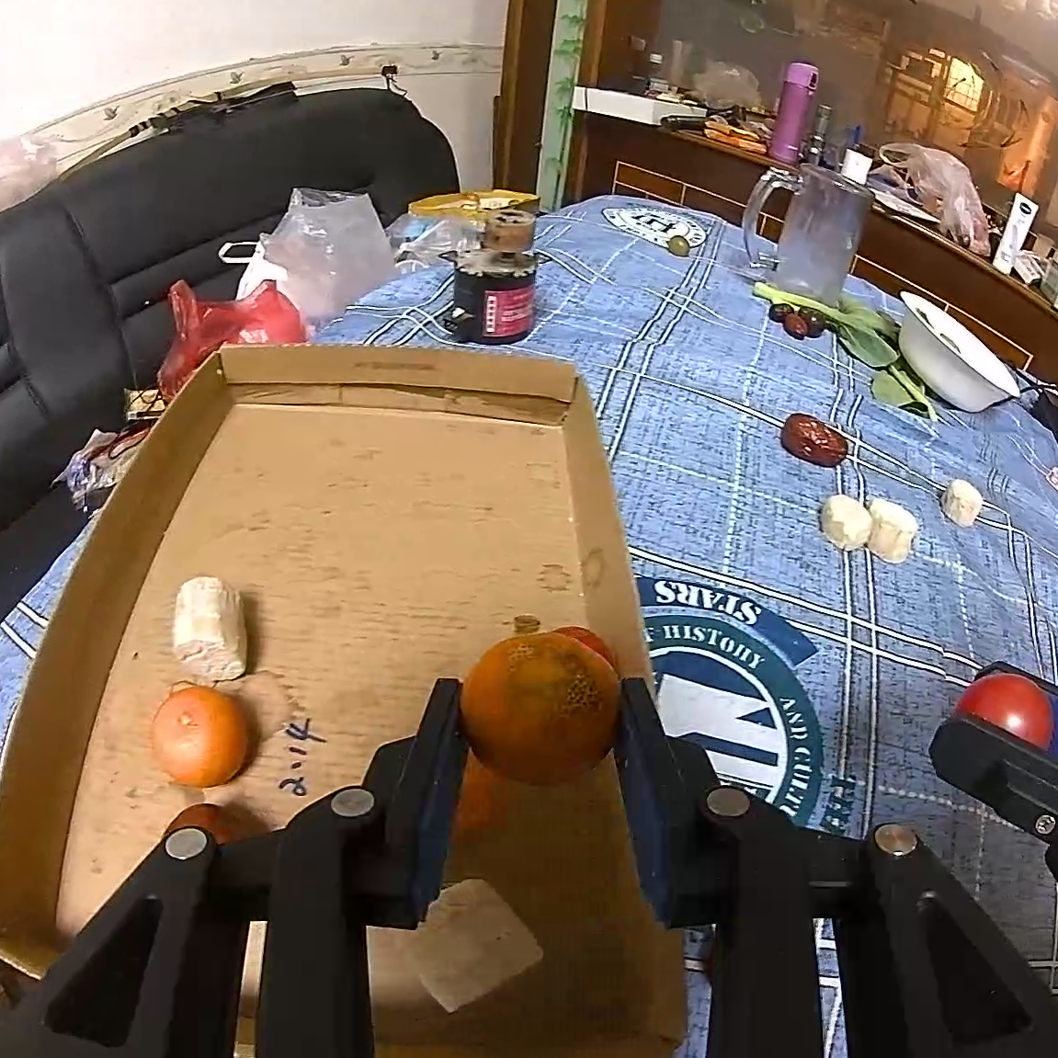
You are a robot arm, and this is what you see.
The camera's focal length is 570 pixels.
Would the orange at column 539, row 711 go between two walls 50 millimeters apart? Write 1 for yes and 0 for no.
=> 1
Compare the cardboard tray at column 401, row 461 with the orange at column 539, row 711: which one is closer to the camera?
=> The orange.
